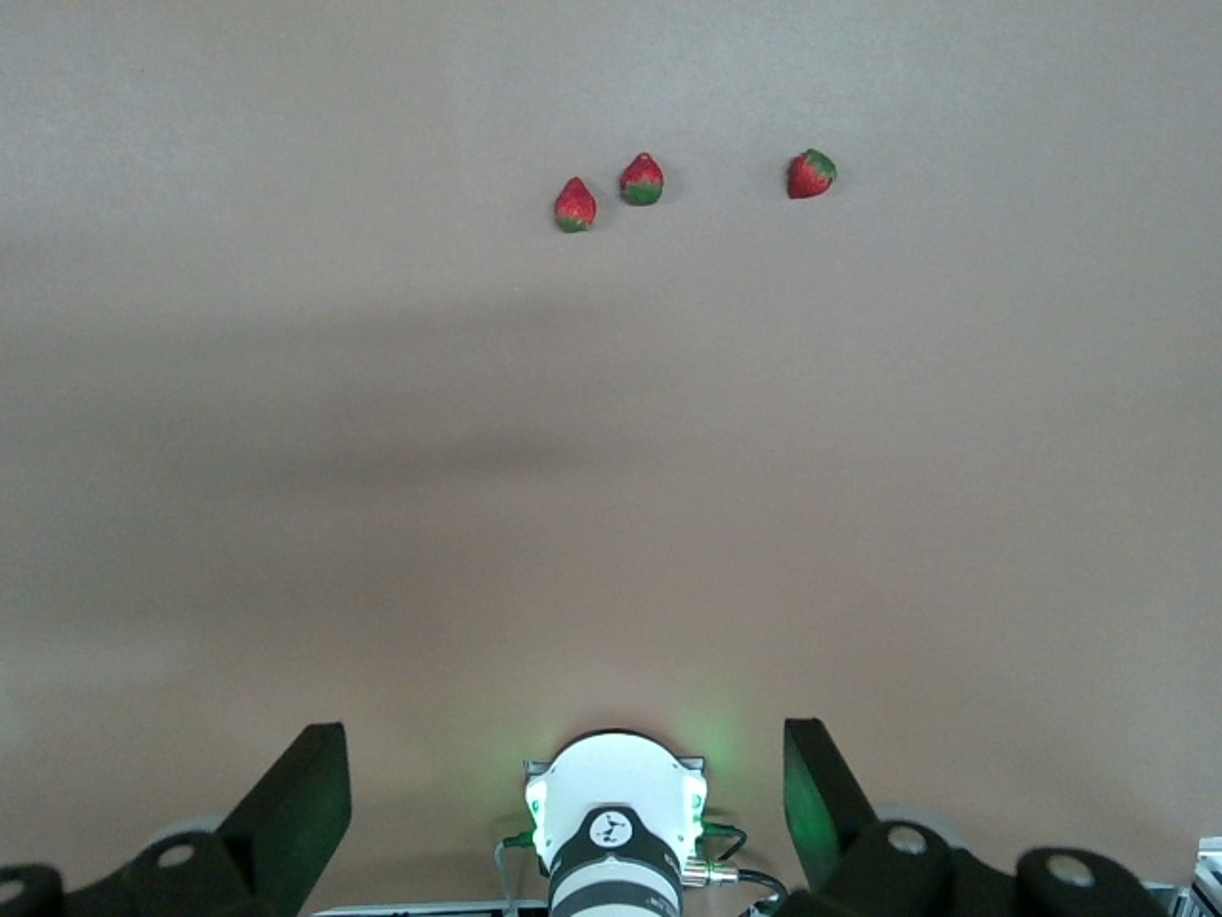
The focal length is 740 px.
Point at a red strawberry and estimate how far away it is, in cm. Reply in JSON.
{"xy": [642, 176], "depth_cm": 55.0}
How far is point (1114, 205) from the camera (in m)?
0.567
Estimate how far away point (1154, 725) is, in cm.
74.9
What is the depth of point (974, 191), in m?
0.567
